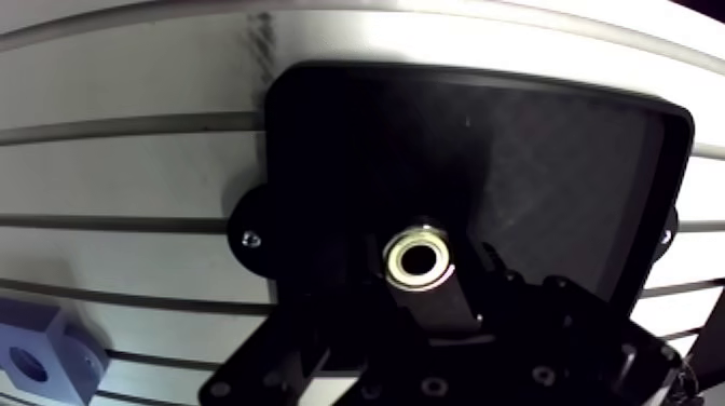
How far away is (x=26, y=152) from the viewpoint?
0.547 feet

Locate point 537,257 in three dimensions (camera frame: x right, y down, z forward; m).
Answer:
(0.097, 0.026, 0.194)

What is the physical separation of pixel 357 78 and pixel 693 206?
0.706 ft

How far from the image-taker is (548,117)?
0.530 feet

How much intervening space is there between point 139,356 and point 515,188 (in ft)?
0.803

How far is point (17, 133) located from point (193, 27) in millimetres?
119

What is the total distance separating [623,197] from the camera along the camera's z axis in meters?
0.179

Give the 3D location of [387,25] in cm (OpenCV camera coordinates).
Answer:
(1.6, -7.0, 14.8)

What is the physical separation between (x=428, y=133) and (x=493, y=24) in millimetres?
53

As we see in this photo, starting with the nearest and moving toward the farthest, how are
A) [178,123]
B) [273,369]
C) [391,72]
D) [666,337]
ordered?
[273,369]
[391,72]
[178,123]
[666,337]

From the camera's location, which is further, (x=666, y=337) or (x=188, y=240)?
(x=666, y=337)

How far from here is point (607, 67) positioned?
0.153 m

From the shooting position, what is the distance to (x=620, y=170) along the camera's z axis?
0.564ft

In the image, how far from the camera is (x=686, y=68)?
150mm

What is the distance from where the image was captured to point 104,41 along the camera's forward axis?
14.6cm

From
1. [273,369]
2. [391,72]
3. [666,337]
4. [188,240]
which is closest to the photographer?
[273,369]

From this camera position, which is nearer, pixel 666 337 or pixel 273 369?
pixel 273 369

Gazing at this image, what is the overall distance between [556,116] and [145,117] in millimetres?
182

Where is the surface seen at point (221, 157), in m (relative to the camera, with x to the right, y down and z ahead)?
(-0.054, -0.021, 0.172)

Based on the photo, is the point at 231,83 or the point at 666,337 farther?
the point at 666,337

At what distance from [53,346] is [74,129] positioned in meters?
0.137

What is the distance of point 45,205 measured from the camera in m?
0.180

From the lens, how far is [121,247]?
193mm
